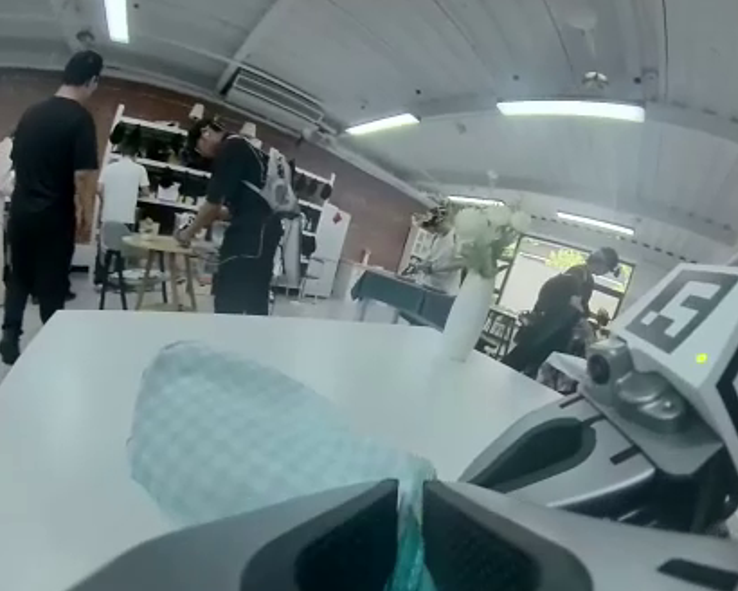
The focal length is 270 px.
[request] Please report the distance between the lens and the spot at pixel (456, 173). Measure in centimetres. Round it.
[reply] 475 cm or so.
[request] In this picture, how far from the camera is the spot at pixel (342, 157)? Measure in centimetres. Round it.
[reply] 472 cm, roughly.
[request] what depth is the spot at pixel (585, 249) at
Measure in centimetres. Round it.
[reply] 457 cm or so.
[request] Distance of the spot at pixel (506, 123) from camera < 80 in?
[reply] no
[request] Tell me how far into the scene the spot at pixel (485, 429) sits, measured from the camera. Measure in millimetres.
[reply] I'd say 276 mm.
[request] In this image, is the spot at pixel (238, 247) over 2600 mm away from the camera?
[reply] no
